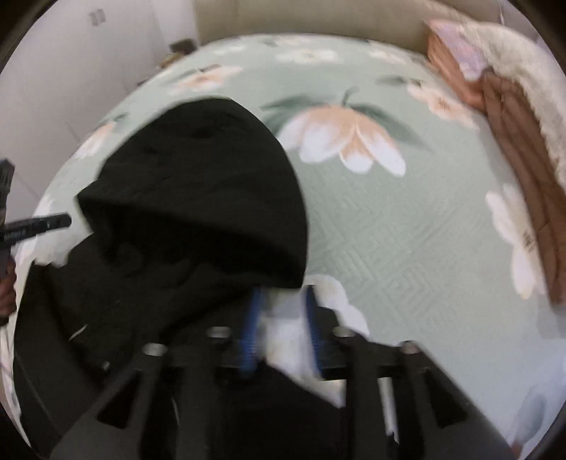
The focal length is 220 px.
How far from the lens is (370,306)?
161 millimetres

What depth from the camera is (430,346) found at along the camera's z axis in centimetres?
13.6

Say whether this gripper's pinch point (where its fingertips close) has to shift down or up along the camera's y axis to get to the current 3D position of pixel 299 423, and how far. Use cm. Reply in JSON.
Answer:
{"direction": "down", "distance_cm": 8.0}

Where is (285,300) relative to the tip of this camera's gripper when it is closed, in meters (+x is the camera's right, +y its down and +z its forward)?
(0.002, 0.015, 0.041)

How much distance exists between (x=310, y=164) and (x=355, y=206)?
7.4 centimetres

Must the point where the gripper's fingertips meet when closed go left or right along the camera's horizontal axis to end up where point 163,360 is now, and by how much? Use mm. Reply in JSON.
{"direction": "left", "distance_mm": 45}

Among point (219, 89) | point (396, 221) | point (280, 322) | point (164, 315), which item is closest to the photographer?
point (164, 315)

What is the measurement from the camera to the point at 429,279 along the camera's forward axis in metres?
0.17

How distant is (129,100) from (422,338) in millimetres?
916

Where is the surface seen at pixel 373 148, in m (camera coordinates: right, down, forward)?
(0.119, -0.114, 0.250)

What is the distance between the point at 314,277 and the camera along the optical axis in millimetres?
178

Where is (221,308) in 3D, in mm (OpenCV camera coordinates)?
(-40, 48, 137)

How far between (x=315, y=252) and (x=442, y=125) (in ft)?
1.17

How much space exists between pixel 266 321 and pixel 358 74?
1.794 ft

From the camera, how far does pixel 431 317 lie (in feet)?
0.49

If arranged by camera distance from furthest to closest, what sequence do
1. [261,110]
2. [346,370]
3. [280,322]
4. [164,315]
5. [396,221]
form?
[261,110] → [396,221] → [280,322] → [164,315] → [346,370]

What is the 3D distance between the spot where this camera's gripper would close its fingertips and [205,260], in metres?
0.06

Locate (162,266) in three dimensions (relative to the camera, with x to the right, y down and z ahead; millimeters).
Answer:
(-92, 24, 150)

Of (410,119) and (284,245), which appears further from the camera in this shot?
(410,119)

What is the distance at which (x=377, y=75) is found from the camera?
395 millimetres

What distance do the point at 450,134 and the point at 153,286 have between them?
0.47 m

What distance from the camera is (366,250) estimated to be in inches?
7.29

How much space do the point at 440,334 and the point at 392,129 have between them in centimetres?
28.3

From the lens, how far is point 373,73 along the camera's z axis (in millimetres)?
400

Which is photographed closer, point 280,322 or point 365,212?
point 280,322

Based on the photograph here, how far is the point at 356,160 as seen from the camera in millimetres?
241

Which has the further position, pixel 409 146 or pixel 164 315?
pixel 409 146
